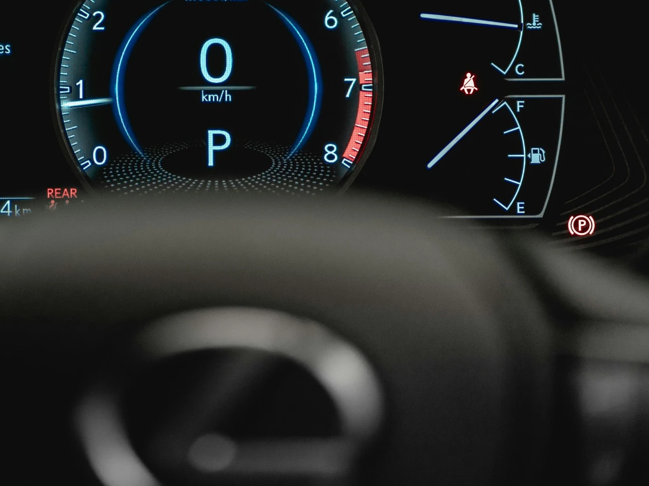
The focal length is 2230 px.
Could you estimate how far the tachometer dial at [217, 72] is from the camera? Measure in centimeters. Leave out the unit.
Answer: 77.7
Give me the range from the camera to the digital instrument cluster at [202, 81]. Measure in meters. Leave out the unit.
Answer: 0.775
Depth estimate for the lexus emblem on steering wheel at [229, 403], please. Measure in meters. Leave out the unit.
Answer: 0.444
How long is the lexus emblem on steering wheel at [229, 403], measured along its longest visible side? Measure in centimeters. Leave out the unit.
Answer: 6.1
